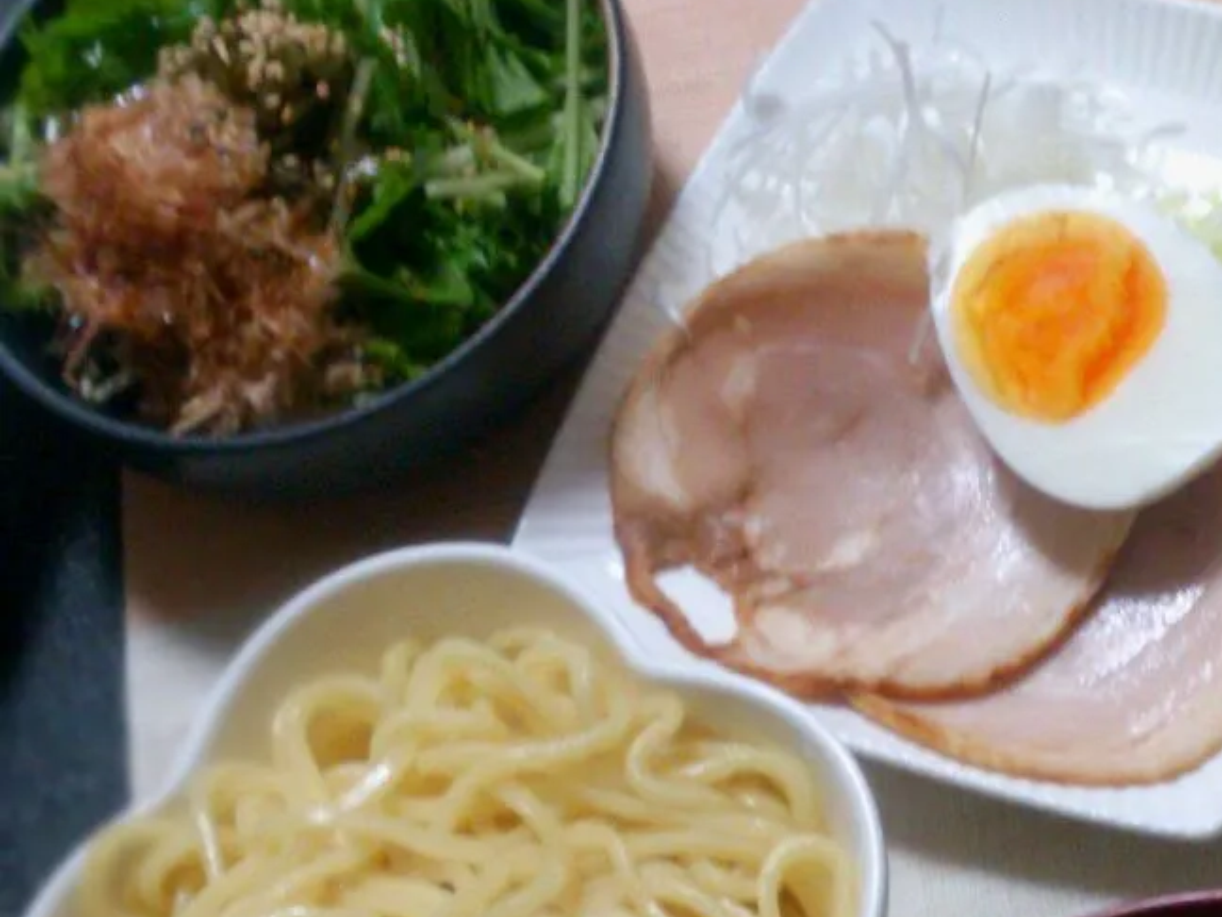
The white triangular plate at <1204, 125> is how far from the sliced chashu pork at <842, 489>?
(A) 9.0 centimeters
(B) 5.5 centimeters
Answer:
(A)
If you stretched a string from the surface at <821, 317> straight to the surface at <776, 482>, how long would it be?
(A) 1.9 centimeters
(B) 5.1 centimeters
(C) 3.1 centimeters
Answer:
(C)
Find the distance between the white triangular plate and the camera.
(A) 32.5 centimeters
(B) 57.9 centimeters
(C) 103.2 centimeters
Answer:
(B)
Measure the straight-line distance from the surface at <1134, 327> to the surface at <263, 151>.
(A) 15.3 centimeters
(B) 23.6 centimeters
(C) 9.9 centimeters
Answer:
(A)
What distance separates the surface at <1134, 327> from the camera?
(A) 54.4 centimeters
(B) 93.7 centimeters
Answer:
(A)
What depth does the camera see the sliced chashu pork at <842, 489> at?
(A) 57.0 centimeters
(B) 112.1 centimeters
Answer:
(A)
What's the distance to the surface at <776, 482> from the camera position?
(A) 27.9 centimeters
(B) 116.0 centimeters
(C) 56.9 centimeters
Answer:
(C)
Where along the depth axis is the surface at <263, 151>, counting from the camera?
(A) 83.3 centimeters
(B) 57.1 centimeters
Answer:
(B)
